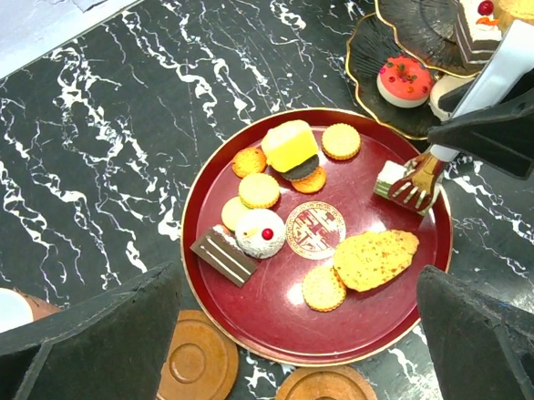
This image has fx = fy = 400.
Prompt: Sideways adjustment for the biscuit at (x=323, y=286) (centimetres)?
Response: right: 2.3cm

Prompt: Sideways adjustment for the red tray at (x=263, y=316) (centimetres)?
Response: left: 4.1cm

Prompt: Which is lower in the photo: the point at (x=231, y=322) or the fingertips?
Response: the point at (x=231, y=322)

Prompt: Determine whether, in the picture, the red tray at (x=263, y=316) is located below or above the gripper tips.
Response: below

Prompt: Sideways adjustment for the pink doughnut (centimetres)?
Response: right: 12.7cm

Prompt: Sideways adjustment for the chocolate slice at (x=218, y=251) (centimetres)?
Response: left: 8.9cm

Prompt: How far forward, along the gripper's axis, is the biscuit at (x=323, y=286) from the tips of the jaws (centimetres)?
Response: 13.8cm

